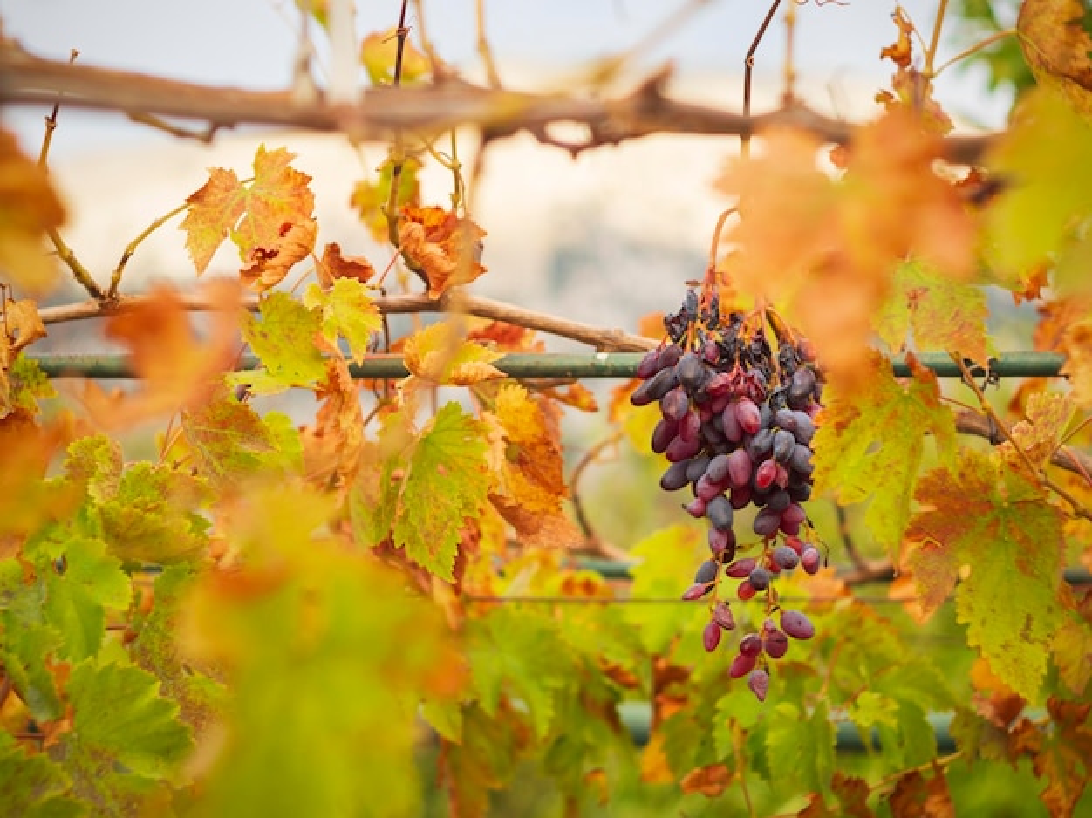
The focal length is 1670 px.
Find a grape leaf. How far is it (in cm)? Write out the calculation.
Position in the image: (995, 562)
Edge pixels: (960, 452), (1037, 693)
Span in the image = √((1037 - 960)² + (693 - 452)²) = 253 px
Actual span ≈ 15.0 cm
Distance = focal length · actual span / span in the image = 1670 · 15.0 / 253 = 99.0 cm
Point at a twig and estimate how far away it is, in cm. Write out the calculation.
Position in the image: (396, 307)
Edge pixels: (46, 307), (653, 339)
Span in the image = √((653 - 46)² + (339 - 307)²) = 608 px
Actual span ≈ 40.2 cm
Distance = focal length · actual span / span in the image = 1670 · 40.2 / 608 = 110.4 cm
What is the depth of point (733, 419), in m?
0.928
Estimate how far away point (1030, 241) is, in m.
0.671
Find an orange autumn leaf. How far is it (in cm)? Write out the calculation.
Position in the image: (170, 354)
Edge pixels: (98, 421), (238, 288)
Span in the image = √((238 - 98)² + (421 - 288)²) = 193 px
Actual span ≈ 9.3 cm
Distance = focal length · actual span / span in the image = 1670 · 9.3 / 193 = 80.5 cm
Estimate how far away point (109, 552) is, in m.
0.969
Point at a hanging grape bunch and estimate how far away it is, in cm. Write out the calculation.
Position in the image: (740, 461)
Edge pixels: (716, 293), (764, 698)
Span in the image = √((764 - 716)² + (698 - 293)²) = 408 px
Actual span ≈ 23.1 cm
Distance = focal length · actual span / span in the image = 1670 · 23.1 / 408 = 94.6 cm
